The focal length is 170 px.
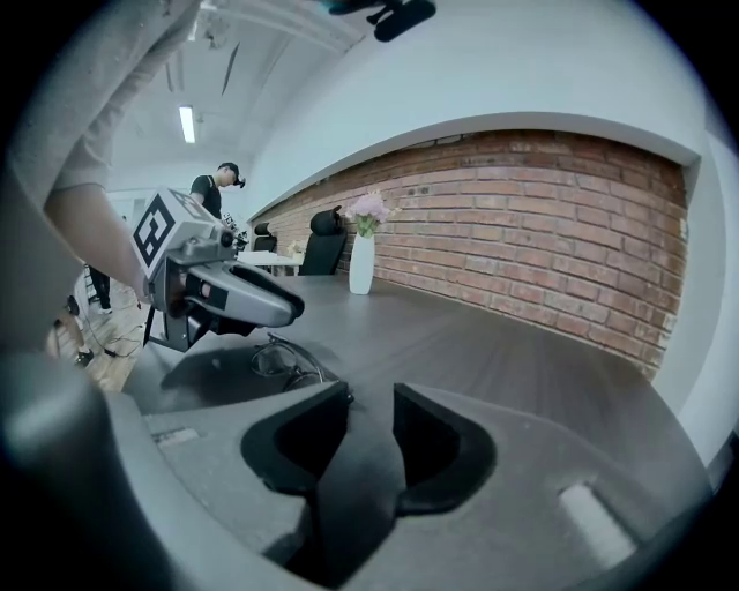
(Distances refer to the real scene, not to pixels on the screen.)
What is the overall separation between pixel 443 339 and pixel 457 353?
4.7cm

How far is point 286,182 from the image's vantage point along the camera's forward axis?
4.953ft

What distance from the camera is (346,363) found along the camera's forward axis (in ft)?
0.702

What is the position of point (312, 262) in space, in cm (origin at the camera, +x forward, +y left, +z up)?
(118.3, 41.8, 23.6)

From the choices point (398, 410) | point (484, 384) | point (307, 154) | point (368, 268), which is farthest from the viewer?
point (307, 154)

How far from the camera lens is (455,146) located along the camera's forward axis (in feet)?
1.871

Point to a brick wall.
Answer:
[554, 232]

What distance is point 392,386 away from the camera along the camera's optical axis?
18.0 cm

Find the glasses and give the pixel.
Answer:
(290, 364)

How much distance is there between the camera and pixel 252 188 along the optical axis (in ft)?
9.476

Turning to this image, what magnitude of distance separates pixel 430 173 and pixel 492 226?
14.87 inches

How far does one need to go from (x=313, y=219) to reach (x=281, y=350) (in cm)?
116.6

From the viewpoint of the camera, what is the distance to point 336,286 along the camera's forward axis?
2.119 feet

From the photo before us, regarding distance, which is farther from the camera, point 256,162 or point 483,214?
point 256,162

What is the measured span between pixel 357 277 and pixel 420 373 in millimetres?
398

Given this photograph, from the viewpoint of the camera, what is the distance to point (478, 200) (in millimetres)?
558

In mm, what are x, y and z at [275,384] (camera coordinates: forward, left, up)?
(156, 100, -93)

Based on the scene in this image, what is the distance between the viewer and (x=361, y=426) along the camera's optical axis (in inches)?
4.97

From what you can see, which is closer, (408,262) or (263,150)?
(408,262)
